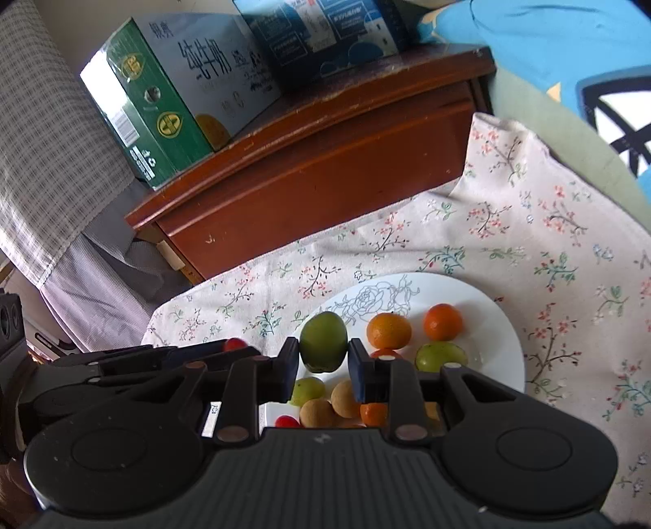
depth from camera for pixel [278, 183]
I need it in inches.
13.3
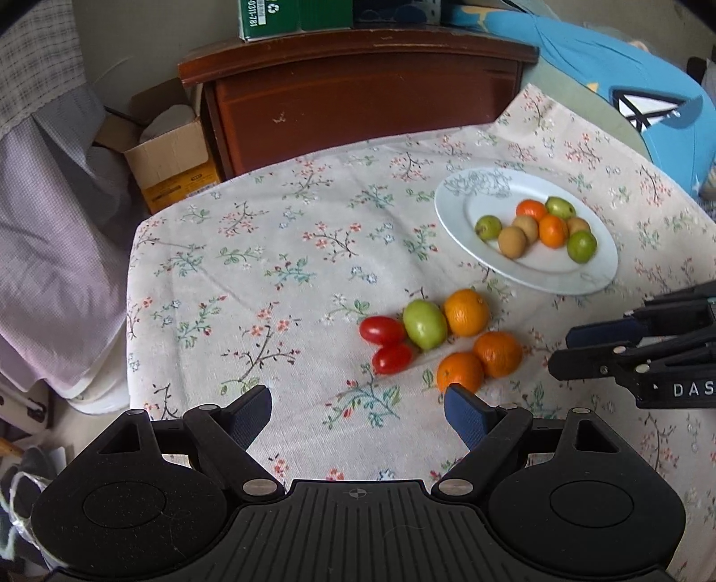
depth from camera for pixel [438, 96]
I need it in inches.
14.9
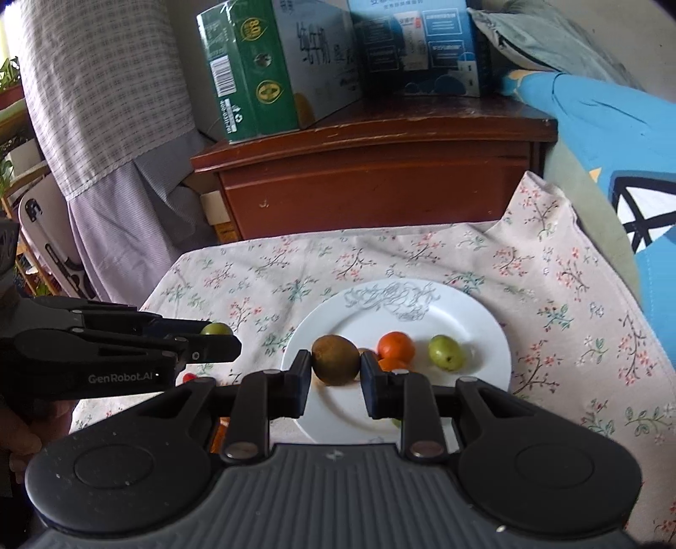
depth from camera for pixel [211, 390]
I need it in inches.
3.4
